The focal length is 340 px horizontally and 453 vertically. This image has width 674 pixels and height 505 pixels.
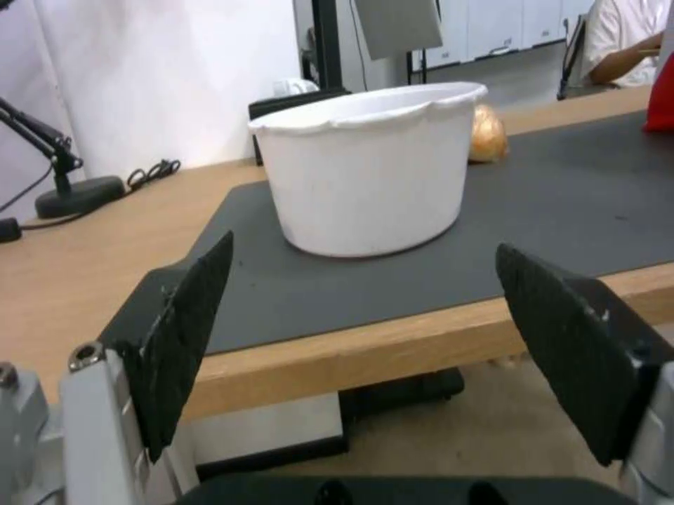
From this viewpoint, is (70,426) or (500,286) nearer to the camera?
(70,426)

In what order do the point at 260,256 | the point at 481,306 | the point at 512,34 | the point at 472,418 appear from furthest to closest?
the point at 512,34, the point at 472,418, the point at 260,256, the point at 481,306

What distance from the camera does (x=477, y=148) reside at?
480mm

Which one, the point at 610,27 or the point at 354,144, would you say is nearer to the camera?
the point at 354,144

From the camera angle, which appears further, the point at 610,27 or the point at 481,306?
the point at 610,27

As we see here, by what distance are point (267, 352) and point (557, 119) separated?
0.703 meters

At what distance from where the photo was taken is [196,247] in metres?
0.391

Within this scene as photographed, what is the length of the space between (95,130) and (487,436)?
1288mm

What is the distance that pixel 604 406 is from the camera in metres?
0.077

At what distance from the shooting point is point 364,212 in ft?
0.938

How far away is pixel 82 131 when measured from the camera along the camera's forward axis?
794 mm

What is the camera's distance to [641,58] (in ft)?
5.644

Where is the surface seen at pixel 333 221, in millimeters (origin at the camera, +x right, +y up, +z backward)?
(-2, 20, -292)

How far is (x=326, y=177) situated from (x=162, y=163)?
0.655 meters

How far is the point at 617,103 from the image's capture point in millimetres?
733

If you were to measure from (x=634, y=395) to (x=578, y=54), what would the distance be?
2530 millimetres

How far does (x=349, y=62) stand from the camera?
9.678ft

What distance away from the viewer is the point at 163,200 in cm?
60.5

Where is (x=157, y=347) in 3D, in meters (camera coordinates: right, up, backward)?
(-0.043, -0.017, -0.081)

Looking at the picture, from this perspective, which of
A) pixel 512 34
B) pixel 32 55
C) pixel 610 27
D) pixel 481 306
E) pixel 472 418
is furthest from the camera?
pixel 512 34

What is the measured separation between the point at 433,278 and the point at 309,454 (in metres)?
0.993

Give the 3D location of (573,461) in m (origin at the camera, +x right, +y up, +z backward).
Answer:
(0.708, -0.469, -1.011)

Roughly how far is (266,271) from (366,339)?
13.0cm
